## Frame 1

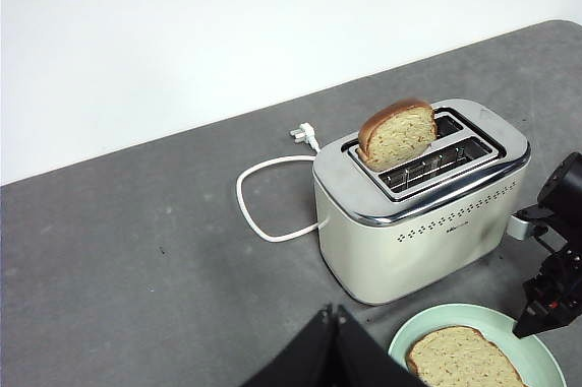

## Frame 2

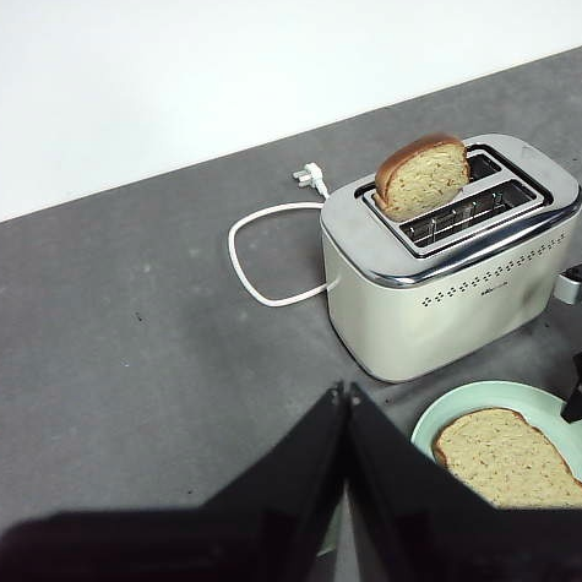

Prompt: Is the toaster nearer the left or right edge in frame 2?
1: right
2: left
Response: 1

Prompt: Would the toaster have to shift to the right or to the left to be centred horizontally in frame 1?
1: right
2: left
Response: 2

